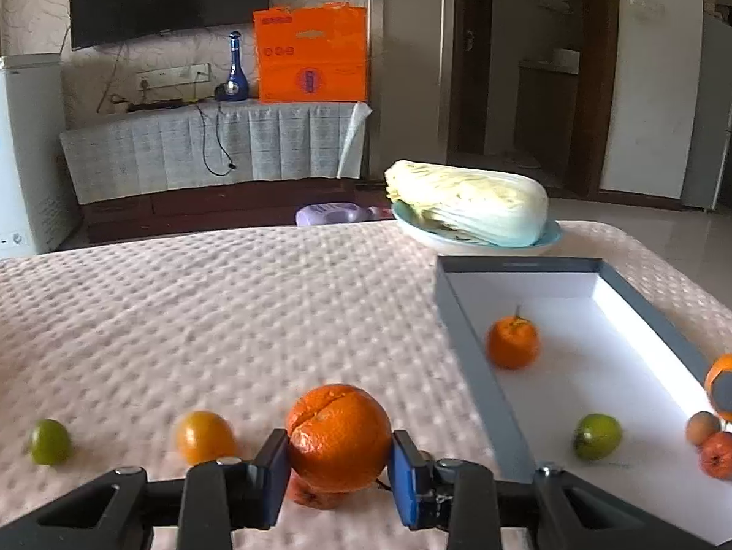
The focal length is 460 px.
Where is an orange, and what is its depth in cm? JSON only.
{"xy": [339, 432], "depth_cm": 14.2}
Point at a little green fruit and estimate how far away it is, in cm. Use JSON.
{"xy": [598, 435], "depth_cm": 23.2}
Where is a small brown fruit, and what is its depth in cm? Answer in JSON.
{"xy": [704, 424], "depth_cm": 22.9}
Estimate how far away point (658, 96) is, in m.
2.03
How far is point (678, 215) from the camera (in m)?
2.46
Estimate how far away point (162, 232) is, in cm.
177.6
